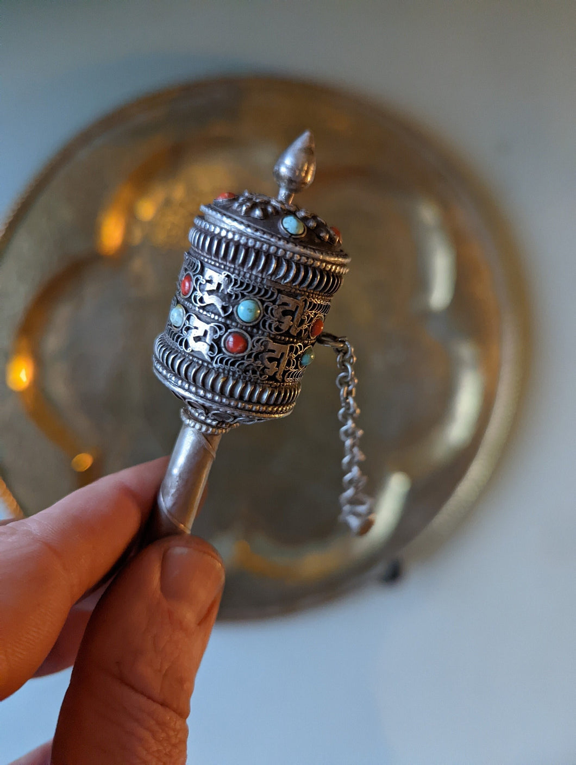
Quick question, how long is the pointed finial?
-> 1.5 centimetres
How wide do my fingers need to spread to hold the silver chain?
-> 0.4 centimetres
How broad is the metal handle shaft?
-> 0.9 centimetres
How broad is the pointed finial?
-> 0.8 centimetres
What's the minimum gripper opening that fits around the silver prayer wheel at 253,330?
A) 3.6 centimetres
B) 0.9 centimetres
C) 1.8 centimetres
D) 7.4 centimetres
-> A
Measure the silver chain for me, longest side.
A) 4.6 centimetres
B) 20.0 centimetres
C) 9.6 centimetres
D) 2.2 centimetres
-> A
